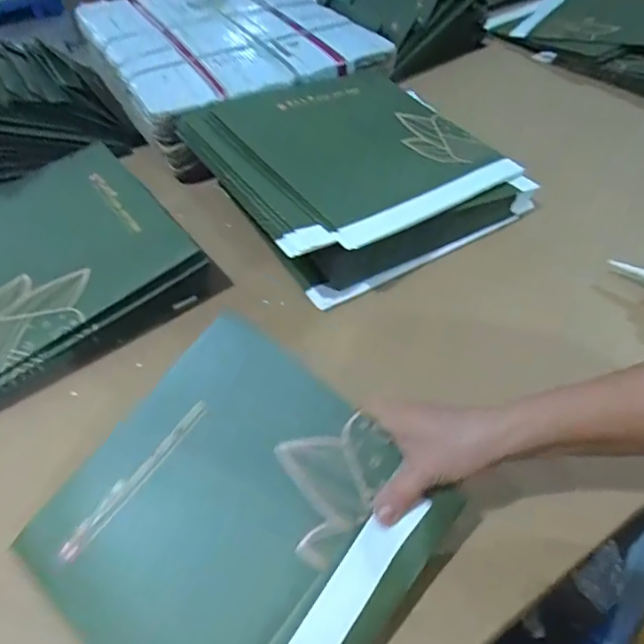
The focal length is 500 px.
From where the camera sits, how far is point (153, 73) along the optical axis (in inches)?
29.58

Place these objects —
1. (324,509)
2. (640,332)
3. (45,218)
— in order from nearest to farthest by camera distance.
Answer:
(324,509) < (640,332) < (45,218)

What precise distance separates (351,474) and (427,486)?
0.07m

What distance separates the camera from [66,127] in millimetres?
800

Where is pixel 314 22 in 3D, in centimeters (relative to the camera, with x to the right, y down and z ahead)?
(-1.4, -54.8, 92.0)

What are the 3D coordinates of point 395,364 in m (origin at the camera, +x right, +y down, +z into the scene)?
(0.098, 0.057, 0.676)

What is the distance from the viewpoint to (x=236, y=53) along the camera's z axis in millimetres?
805

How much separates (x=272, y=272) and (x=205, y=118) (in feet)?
0.75

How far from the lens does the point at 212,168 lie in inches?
25.24

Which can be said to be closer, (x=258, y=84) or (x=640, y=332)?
(x=640, y=332)

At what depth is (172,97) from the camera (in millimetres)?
739

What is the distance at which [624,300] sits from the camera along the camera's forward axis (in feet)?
2.00

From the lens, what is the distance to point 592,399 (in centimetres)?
36.4

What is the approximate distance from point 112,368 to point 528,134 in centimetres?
106.7

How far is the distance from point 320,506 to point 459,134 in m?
0.57

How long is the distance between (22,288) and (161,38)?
0.51 meters

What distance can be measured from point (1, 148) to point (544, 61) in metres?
1.05

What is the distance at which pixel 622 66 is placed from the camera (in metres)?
0.94

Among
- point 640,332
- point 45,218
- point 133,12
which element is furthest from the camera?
point 133,12

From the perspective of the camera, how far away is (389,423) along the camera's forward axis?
0.40m

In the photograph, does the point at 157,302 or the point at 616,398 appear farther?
the point at 157,302

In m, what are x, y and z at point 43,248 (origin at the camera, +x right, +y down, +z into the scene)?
(-0.379, -0.100, 0.684)

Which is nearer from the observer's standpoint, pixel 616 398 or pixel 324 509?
pixel 616 398
